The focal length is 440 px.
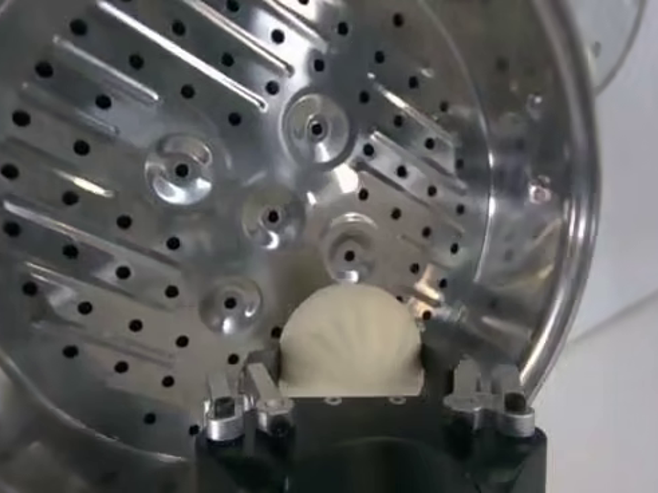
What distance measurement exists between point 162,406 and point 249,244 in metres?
0.098

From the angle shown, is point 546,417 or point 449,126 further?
point 546,417

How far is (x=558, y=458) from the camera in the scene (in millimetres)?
407

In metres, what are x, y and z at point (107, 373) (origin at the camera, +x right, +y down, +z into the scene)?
(-0.111, 0.064, 0.221)

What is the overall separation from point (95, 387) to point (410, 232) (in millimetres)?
191

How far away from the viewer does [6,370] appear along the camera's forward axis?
0.646 feet

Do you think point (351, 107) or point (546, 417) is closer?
point (351, 107)

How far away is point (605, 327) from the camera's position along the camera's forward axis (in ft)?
1.803

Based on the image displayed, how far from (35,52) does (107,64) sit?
1.06 inches

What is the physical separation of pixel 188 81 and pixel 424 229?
15.5cm

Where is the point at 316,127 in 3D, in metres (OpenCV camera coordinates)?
(-0.006, -0.063, 0.235)

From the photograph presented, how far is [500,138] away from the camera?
261 millimetres

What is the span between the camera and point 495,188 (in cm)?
27.6

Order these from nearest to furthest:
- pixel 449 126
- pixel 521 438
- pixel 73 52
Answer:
pixel 521 438 < pixel 73 52 < pixel 449 126

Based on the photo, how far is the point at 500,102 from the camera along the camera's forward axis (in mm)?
250

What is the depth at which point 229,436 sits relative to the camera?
0.469 ft

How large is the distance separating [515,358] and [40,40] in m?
0.271

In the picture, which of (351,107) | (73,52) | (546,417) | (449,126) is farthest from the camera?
(546,417)

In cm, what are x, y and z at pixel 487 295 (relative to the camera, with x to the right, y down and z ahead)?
(9.9, 3.1, 27.5)

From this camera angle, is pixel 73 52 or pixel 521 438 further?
pixel 73 52

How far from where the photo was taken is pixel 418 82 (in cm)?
25.2

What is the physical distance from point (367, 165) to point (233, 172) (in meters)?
0.075

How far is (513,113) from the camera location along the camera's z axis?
0.804 ft
